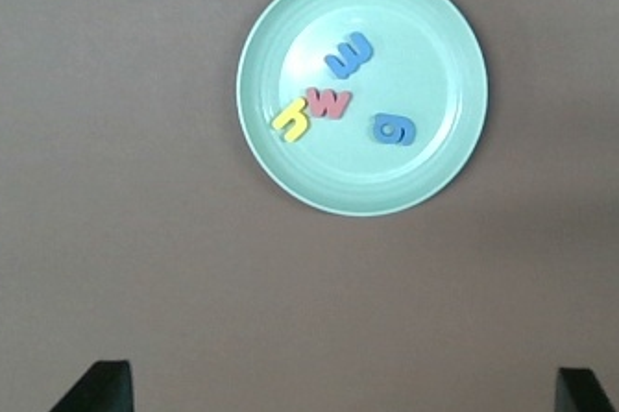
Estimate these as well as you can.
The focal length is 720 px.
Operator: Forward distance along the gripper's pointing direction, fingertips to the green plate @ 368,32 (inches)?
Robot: Around 17in forward.
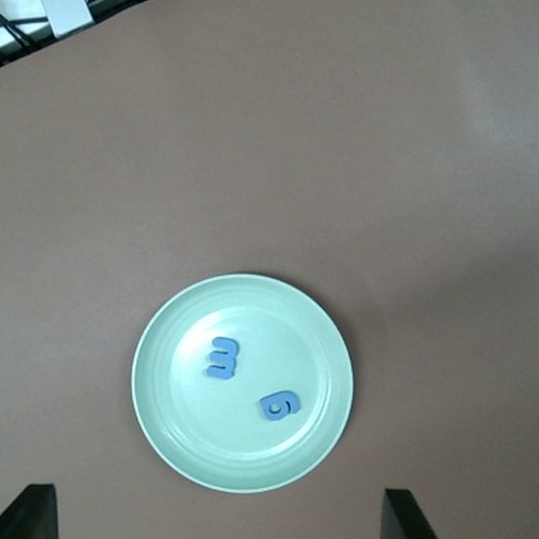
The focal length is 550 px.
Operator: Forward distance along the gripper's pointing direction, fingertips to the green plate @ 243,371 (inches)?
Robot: Around 14in forward.
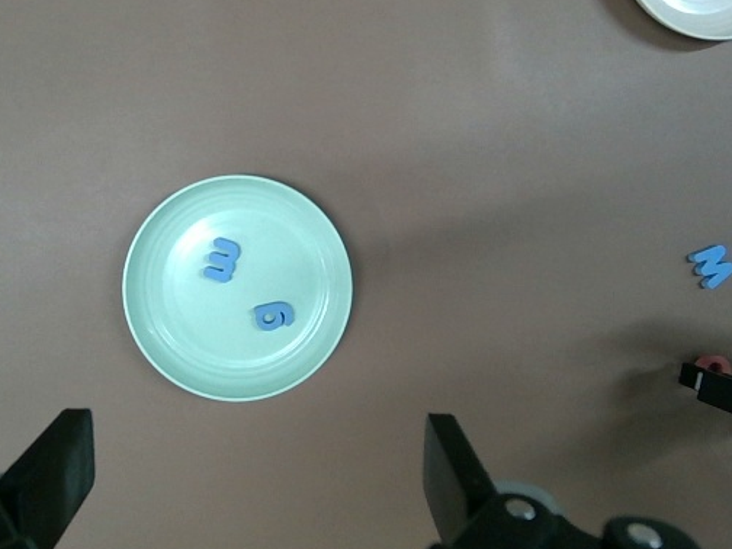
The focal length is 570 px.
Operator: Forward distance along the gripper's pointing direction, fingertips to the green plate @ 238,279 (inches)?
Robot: Around 14in forward.
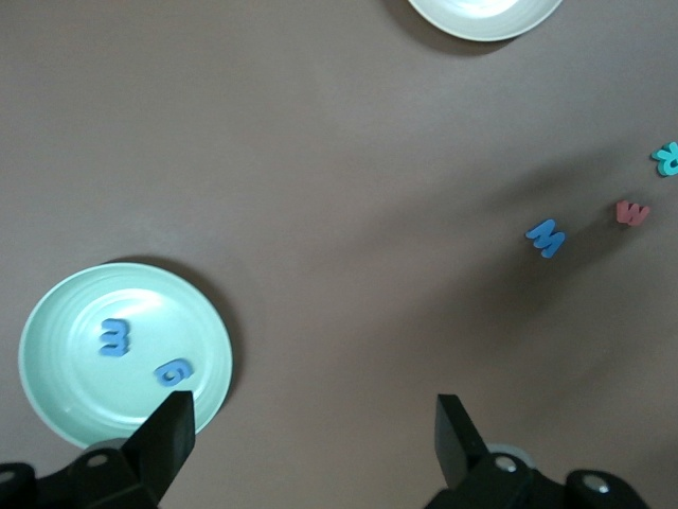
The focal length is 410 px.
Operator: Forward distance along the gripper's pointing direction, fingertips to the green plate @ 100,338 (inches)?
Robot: Around 10in forward.
